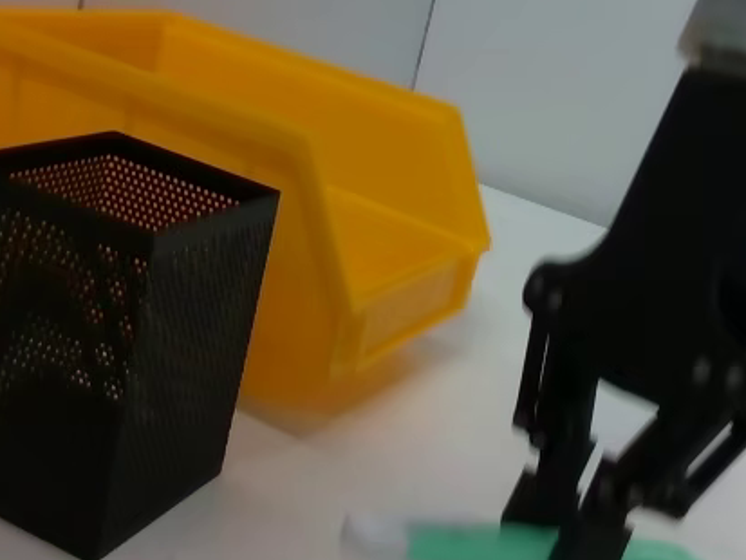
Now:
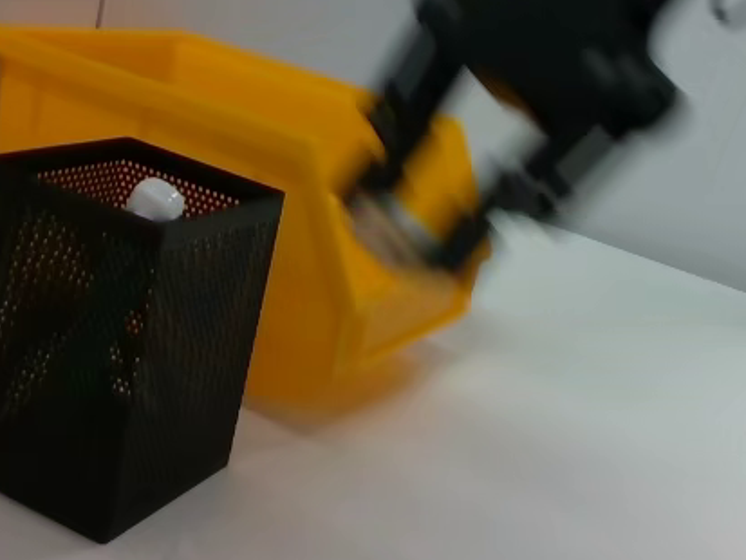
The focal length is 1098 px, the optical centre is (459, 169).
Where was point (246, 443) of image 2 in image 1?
[239, 448]
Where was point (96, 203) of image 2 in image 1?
[83, 205]
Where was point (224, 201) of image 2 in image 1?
[216, 200]
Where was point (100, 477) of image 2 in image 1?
[87, 494]
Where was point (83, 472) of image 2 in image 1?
[70, 488]
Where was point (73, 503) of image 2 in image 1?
[59, 520]
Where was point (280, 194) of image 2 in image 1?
[275, 193]
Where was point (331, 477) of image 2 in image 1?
[329, 484]
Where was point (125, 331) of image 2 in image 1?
[113, 342]
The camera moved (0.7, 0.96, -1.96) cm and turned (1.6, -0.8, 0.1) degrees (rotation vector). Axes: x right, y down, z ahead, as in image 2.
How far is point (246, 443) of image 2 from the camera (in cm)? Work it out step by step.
Same point in image 1: (239, 448)
Lens distortion: small
With the camera's turn undone = (239, 448) rotated by (-1.6, 0.8, -0.1) degrees = (254, 480)
Shift in y = 480 - 443 = 37 px
Pixels from centre = 480 - 169 = 311 px
Depth = (focal length · move down - pixels from centre · move ahead) / shift = (1098 · 0.96 - 311 · (-1.96)) / 37 = (1054.08 - (-609.56)) / 37 = 1663.64 / 37 = 45.0 cm
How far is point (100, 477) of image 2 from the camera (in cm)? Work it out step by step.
Same point in image 1: (87, 494)
Lens distortion: small
With the camera's turn undone = (87, 494) rotated by (-1.6, 0.8, -0.1) degrees = (101, 527)
Shift in y = 527 - 477 = 50 px
Pixels from centre = 527 - 169 = 358 px
Depth = (focal length · move down - pixels from centre · move ahead) / shift = (1098 · 0.96 - 358 · (-1.96)) / 50 = (1054.08 - (-701.68)) / 50 = 1755.76 / 50 = 35.1 cm
